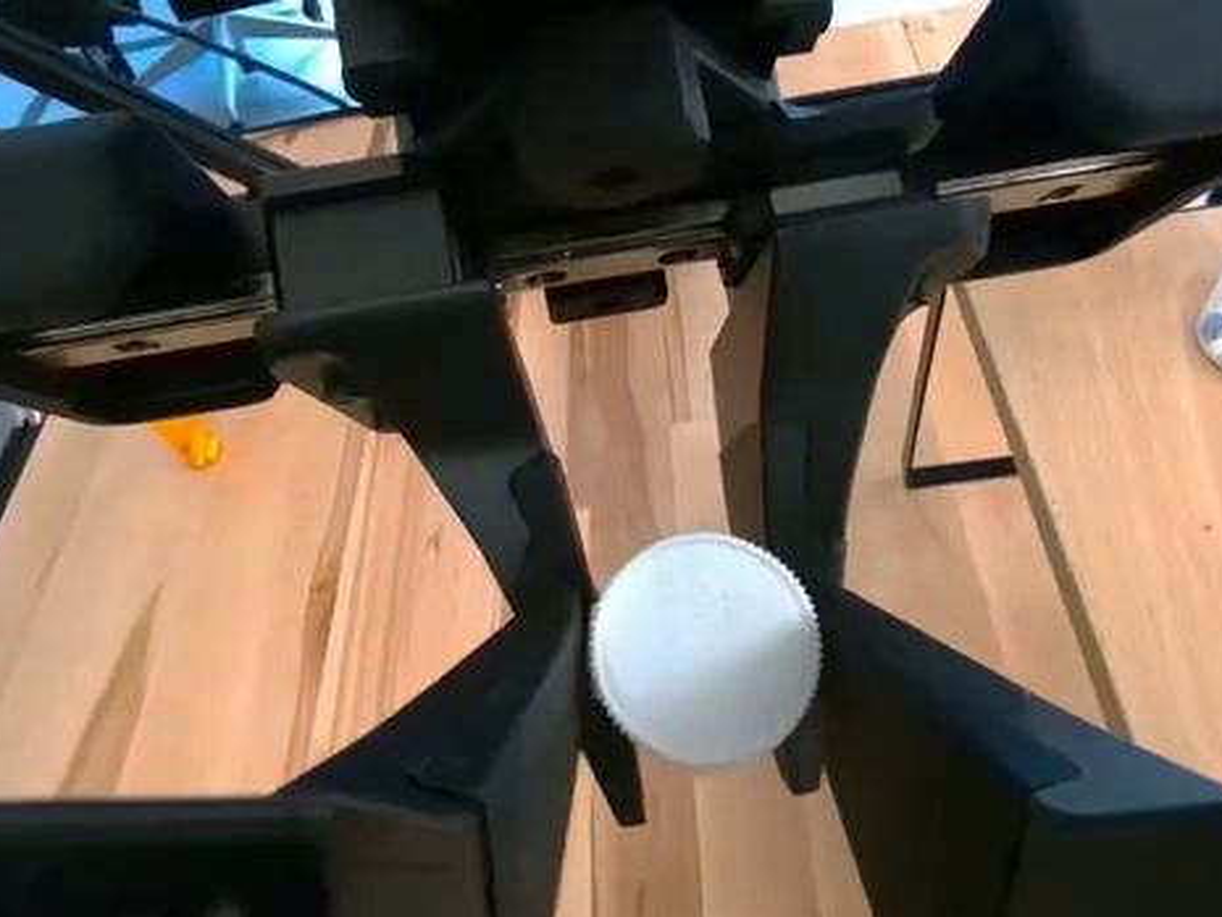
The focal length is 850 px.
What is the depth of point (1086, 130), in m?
0.107
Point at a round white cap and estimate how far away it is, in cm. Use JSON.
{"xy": [705, 626], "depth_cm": 9.5}
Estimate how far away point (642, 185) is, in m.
0.105
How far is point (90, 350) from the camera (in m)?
0.118
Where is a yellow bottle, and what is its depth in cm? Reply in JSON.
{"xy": [203, 442], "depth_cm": 49.2}
